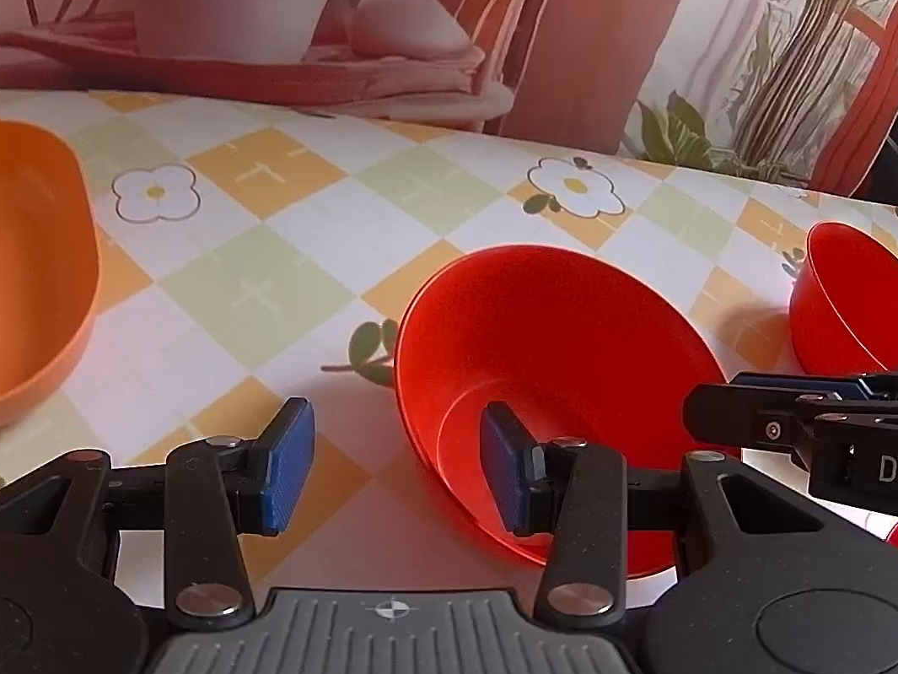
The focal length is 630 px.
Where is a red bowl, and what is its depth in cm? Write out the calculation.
Position in the image: (557, 335)
Endpoints: (435, 471), (651, 291)
Apparent span = √((651 - 435)² + (471 - 291)²) = 281 px
True span ≈ 9.3 cm
Depth = focal length · true span / apparent span = 630 · 9.3 / 281 = 20.9 cm
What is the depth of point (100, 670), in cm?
4.5
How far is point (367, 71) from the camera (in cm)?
41.6
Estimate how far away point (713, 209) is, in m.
0.360
